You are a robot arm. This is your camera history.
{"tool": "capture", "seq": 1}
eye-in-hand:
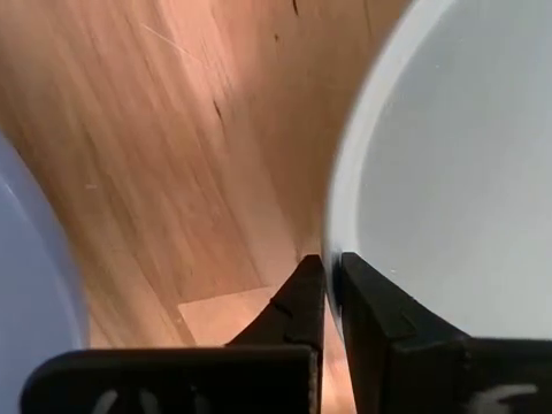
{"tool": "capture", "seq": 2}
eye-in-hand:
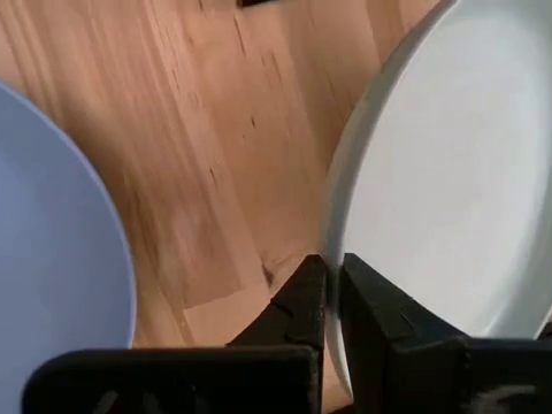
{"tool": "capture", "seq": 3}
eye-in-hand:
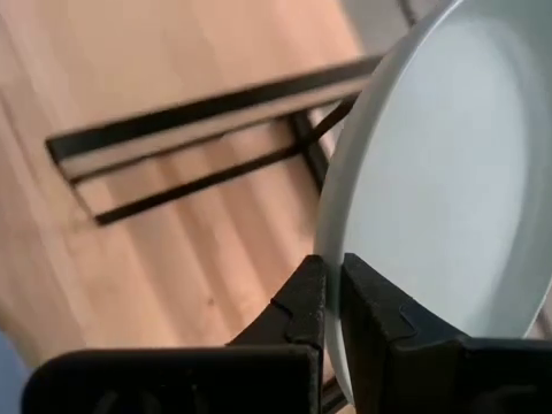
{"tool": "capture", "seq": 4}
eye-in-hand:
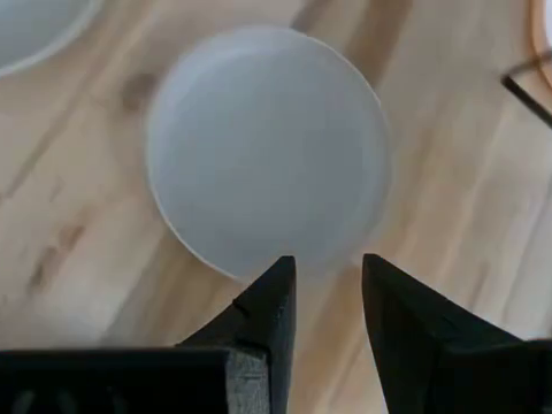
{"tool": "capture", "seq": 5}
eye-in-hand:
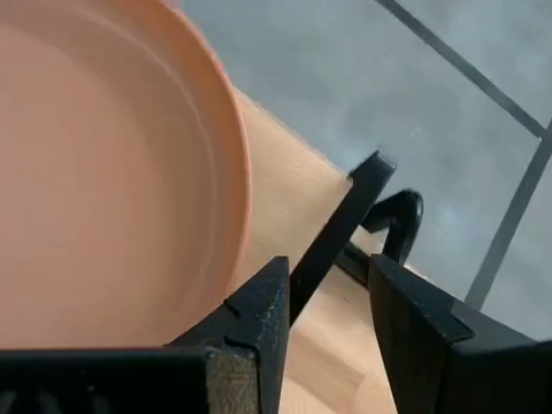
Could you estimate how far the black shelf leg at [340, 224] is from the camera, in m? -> Around 0.144 m
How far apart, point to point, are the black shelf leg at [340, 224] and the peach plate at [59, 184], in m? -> Around 0.112 m
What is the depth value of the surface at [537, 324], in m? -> Around 1.339 m
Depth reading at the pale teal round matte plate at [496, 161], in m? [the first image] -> Around 0.106 m
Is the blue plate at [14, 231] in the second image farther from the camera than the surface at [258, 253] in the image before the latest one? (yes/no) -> No
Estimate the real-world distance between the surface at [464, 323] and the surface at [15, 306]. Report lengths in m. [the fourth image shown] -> Around 0.258 m
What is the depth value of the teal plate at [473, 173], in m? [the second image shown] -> Around 0.156 m
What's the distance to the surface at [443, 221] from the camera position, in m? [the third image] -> Around 0.170 m
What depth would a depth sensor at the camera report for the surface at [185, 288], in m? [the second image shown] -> Around 0.192 m
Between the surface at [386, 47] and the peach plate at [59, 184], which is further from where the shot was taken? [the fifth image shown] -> The surface at [386, 47]
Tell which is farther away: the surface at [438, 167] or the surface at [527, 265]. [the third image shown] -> The surface at [527, 265]
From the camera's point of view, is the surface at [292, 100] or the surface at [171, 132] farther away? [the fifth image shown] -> The surface at [292, 100]
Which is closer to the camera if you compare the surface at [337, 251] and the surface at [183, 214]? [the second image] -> The surface at [337, 251]
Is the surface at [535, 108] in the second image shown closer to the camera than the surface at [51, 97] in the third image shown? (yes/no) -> Yes
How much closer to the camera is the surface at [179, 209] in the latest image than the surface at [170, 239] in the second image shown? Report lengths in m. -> 0.032 m
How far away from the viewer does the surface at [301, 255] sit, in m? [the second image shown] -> Around 0.197 m
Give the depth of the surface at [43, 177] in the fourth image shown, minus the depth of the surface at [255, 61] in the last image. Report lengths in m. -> -1.099 m
